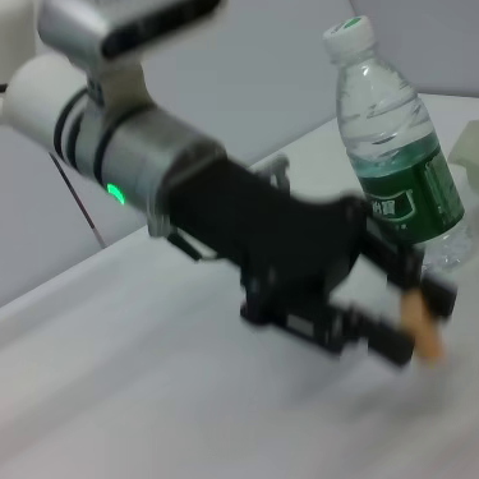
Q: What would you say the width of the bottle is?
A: 59 millimeters.
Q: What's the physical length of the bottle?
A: 179 millimeters.
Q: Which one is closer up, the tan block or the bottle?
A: The tan block.
